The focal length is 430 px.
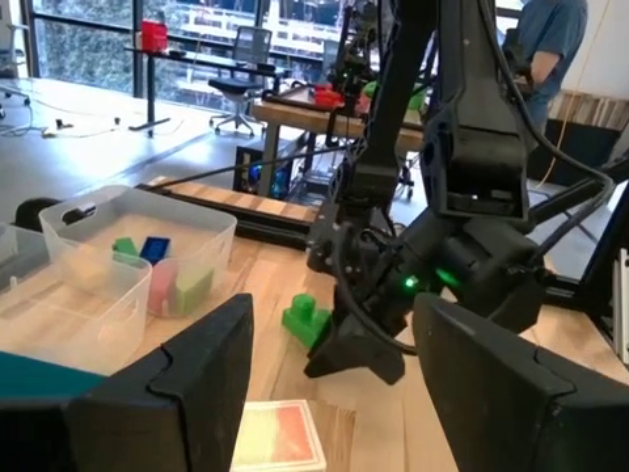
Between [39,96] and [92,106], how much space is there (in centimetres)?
67.6

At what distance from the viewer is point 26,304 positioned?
439 mm

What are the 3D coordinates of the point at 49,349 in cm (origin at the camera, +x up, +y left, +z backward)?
(-10.7, 25.0, -38.7)

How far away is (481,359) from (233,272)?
52.1 cm

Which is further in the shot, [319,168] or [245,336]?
[319,168]

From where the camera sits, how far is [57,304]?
0.447 metres

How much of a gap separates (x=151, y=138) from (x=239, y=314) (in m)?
4.402

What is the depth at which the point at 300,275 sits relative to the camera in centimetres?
59.3

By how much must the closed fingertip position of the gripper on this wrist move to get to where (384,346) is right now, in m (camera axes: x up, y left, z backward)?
(-0.064, -0.046, -0.214)

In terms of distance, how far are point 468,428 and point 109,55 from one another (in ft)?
18.306

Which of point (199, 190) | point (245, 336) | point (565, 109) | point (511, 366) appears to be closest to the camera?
point (511, 366)

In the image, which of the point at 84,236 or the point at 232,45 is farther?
the point at 232,45

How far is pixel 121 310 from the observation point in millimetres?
363

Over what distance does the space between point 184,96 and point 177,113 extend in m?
0.208

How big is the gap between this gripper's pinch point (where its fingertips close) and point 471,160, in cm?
25.0

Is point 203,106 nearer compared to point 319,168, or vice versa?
point 319,168

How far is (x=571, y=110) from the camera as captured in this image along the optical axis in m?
4.090

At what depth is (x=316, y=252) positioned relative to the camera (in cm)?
62.5

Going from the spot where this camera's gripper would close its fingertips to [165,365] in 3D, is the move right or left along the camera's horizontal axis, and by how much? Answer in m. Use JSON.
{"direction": "left", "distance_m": 0.030}

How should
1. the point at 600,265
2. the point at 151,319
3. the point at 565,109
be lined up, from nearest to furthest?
the point at 151,319 → the point at 600,265 → the point at 565,109

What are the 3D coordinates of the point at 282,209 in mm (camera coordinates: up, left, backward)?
(50, 61, -794)

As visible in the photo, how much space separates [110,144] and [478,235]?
4.030 metres

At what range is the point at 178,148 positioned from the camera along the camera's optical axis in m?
3.916

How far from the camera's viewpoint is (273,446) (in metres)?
0.318

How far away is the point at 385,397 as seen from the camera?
16.12 inches

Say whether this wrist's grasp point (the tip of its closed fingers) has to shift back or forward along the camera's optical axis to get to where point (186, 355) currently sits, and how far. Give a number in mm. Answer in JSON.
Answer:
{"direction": "back", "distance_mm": 40}

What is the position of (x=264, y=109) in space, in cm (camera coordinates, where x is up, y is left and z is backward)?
(55.5, 22.4, -186.0)
